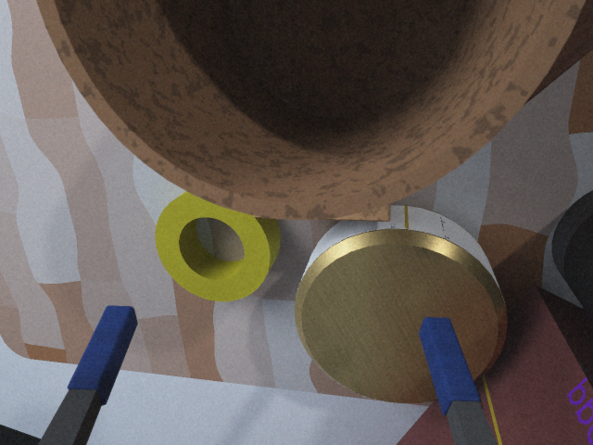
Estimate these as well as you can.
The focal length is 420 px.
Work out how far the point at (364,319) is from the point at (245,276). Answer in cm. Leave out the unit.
6
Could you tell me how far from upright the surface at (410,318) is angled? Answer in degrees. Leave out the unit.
90
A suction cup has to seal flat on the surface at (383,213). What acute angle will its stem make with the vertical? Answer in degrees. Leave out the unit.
1
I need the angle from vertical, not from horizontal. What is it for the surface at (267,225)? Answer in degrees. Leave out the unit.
1
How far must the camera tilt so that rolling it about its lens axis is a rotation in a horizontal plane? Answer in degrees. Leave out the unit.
26
